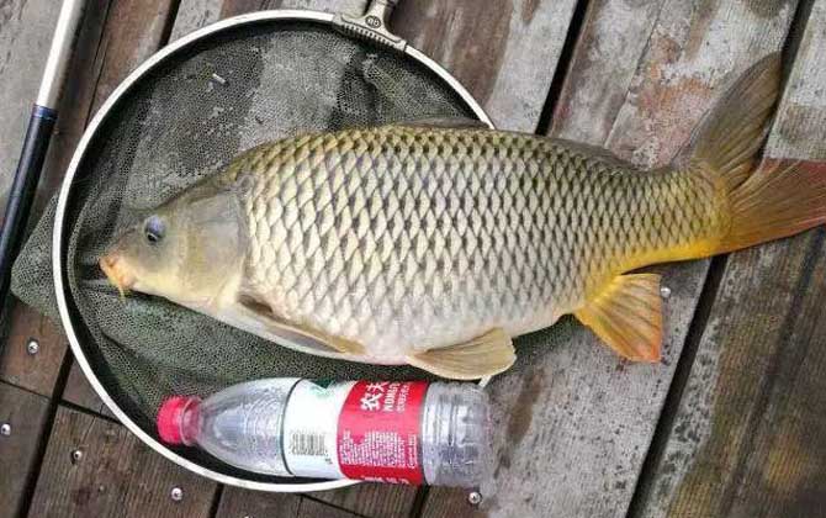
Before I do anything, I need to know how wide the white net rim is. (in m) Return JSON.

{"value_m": 0.330}

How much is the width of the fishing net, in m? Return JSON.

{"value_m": 0.302}

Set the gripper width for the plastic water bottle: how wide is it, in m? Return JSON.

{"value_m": 0.066}

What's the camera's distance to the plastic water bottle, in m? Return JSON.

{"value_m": 0.832}

